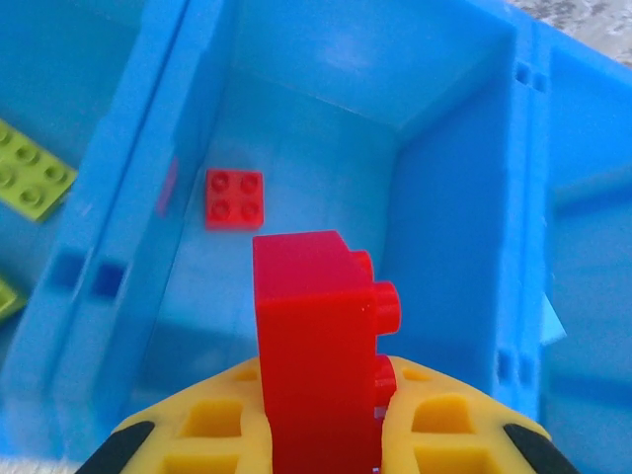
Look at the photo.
<question>Width of the small red square brick at x=234, y=199 please. I need it in centimetres.</question>
<answer>3.3 cm</answer>
<question>how far is the lime brick at x=30, y=182 from the small red square brick at x=234, y=199 in real life
I need it in centimetres.</question>
<answer>10.2 cm</answer>
